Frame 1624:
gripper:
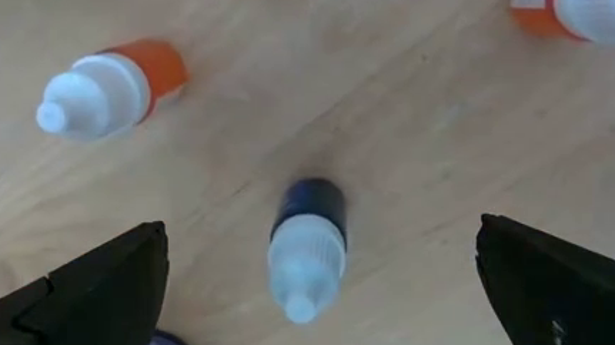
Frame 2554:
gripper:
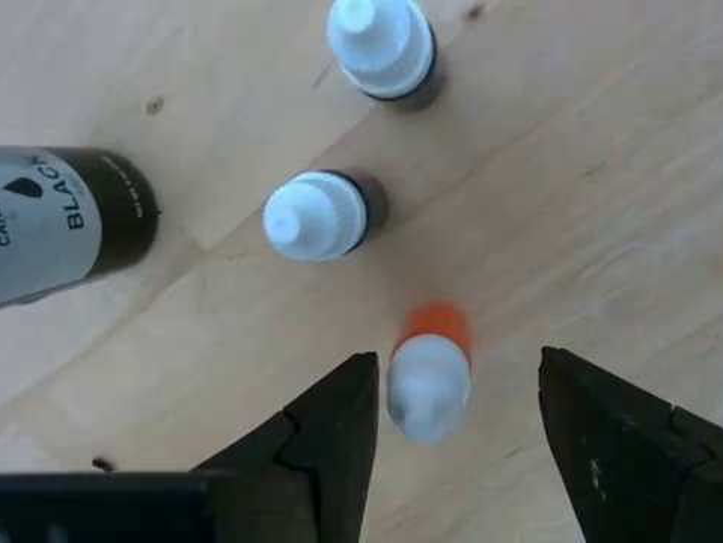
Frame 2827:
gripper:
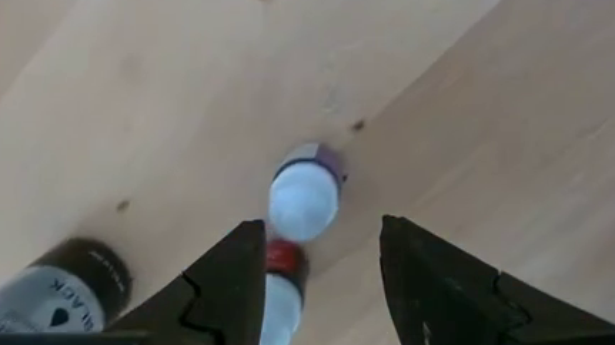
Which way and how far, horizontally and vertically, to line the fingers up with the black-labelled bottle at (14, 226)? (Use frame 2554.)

3.3 in to the left, then 1.3 in up

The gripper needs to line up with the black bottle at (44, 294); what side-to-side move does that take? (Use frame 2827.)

3.0 in to the left

